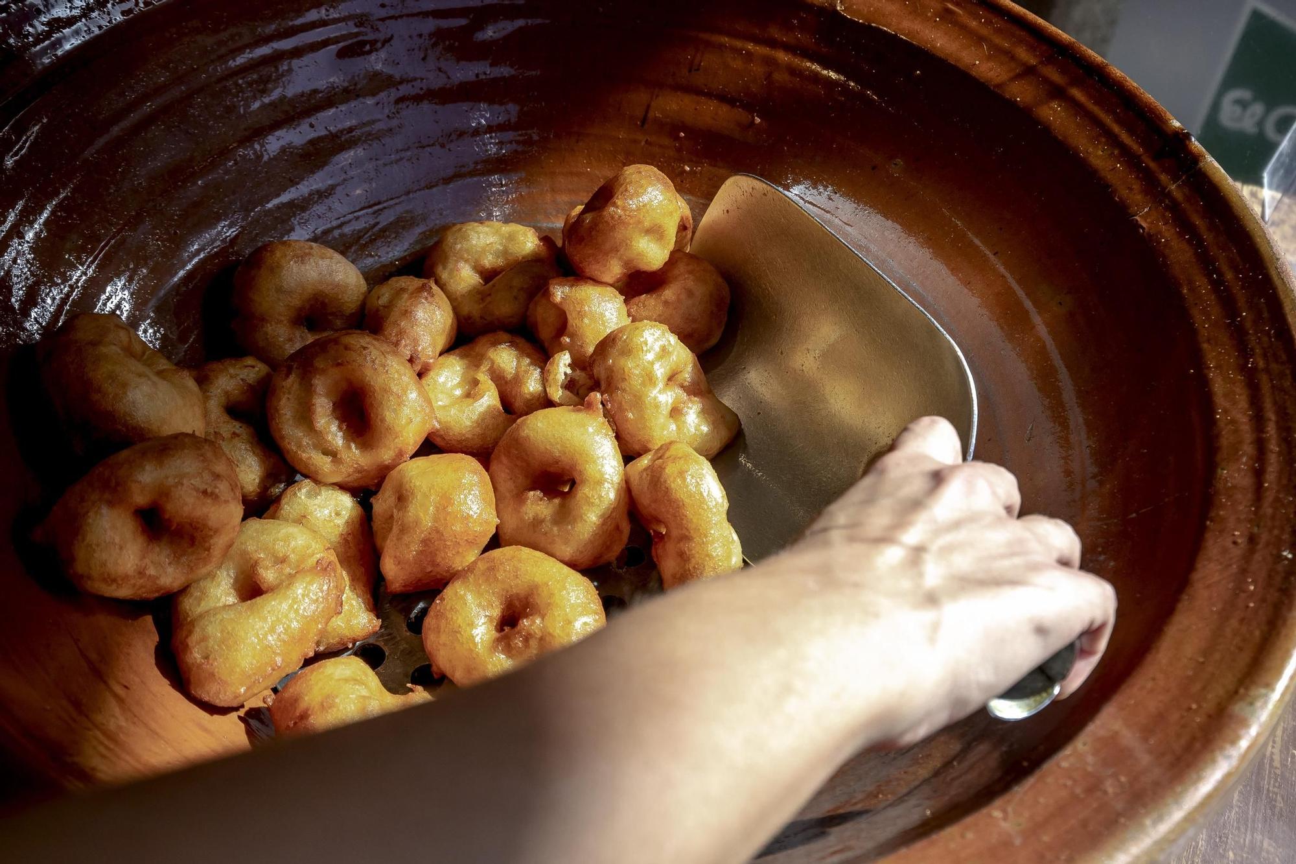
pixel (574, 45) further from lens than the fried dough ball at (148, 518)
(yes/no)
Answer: Yes
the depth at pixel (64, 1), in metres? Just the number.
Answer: 0.494
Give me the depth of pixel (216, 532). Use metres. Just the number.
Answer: 0.445
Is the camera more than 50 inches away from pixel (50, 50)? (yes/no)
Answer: No
